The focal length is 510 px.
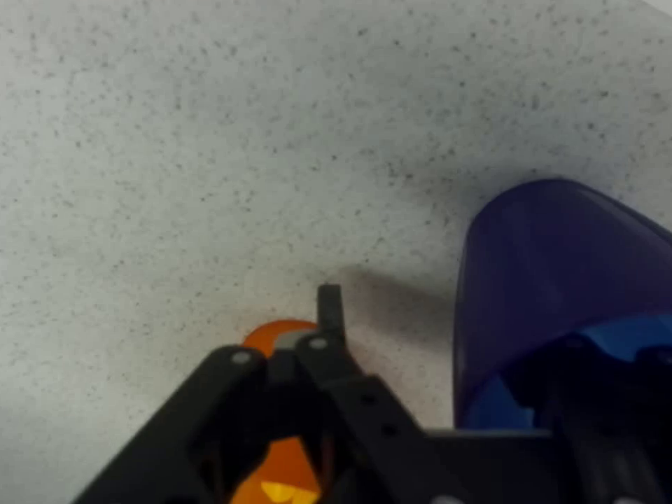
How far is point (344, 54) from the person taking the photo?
147 millimetres

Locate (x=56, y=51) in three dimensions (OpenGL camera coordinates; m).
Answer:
(-0.084, 0.060, -0.150)

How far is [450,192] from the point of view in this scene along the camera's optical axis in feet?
0.56

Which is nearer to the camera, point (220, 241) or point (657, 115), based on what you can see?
point (657, 115)

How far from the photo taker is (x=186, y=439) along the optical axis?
9.1 centimetres

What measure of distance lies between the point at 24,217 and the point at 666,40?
21.2 cm

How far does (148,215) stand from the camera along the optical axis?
0.596 feet

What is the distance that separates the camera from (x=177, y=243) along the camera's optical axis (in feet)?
0.62

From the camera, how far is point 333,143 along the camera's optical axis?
163 millimetres

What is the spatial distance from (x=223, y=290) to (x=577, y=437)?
14.1 cm

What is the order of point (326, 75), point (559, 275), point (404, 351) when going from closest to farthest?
1. point (559, 275)
2. point (326, 75)
3. point (404, 351)

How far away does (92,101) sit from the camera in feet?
0.52

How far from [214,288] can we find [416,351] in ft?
0.28

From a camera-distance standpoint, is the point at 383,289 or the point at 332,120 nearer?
the point at 332,120

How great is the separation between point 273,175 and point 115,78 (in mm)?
56

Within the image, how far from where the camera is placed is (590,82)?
149 mm

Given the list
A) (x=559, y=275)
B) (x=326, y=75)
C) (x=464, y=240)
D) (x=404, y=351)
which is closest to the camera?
(x=559, y=275)

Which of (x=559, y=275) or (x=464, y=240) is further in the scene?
(x=464, y=240)

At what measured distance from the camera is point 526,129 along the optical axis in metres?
0.16

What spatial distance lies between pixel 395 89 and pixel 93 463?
0.847 feet

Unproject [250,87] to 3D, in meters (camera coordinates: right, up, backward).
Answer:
(-0.026, 0.050, -0.153)

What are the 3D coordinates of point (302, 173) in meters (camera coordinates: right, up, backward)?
(-0.011, 0.026, -0.169)

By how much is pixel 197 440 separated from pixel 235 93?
10.4 cm
